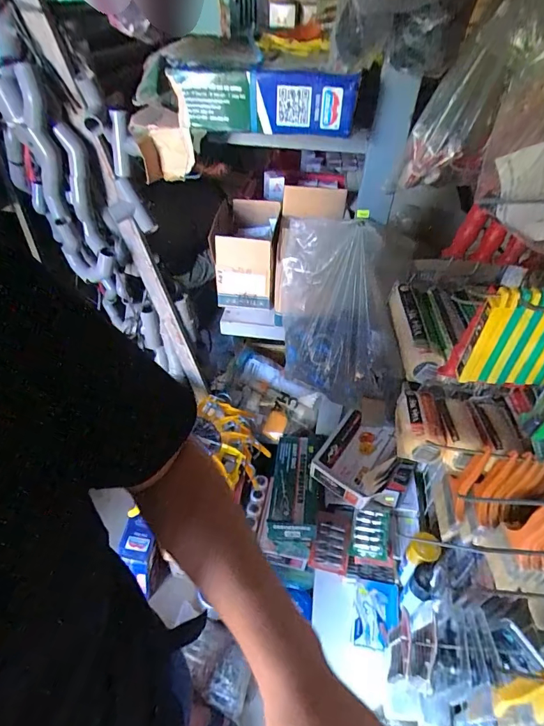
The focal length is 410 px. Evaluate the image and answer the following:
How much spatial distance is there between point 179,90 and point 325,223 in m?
0.33

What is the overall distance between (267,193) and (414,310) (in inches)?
29.58

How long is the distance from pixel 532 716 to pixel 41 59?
1.08 m

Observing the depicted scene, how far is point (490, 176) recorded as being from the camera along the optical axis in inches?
18.92

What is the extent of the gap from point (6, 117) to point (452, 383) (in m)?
0.89

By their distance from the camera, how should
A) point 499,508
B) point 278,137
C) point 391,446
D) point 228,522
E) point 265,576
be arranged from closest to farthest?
point 265,576 → point 228,522 → point 499,508 → point 278,137 → point 391,446

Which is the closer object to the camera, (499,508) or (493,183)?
(493,183)

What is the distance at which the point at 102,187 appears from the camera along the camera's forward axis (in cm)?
81.3

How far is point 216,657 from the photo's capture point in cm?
116.0

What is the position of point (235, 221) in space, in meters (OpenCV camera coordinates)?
(-0.104, -0.402, 1.157)

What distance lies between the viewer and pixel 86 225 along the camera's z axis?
835mm

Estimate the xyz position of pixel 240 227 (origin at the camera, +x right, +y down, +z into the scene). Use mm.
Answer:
(-90, -385, 1156)

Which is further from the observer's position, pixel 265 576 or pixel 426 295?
pixel 426 295

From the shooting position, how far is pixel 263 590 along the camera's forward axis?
0.33 meters

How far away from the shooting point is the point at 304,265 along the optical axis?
2.774ft

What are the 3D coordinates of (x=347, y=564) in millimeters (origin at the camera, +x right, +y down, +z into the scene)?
(190, 505, 1020)

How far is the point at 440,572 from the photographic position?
795 millimetres

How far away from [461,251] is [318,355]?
1.129ft

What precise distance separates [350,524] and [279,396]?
418mm

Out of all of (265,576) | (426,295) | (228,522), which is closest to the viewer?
(265,576)

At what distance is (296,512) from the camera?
39.68 inches

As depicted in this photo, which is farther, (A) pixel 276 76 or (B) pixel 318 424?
(B) pixel 318 424

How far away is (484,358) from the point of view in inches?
20.16
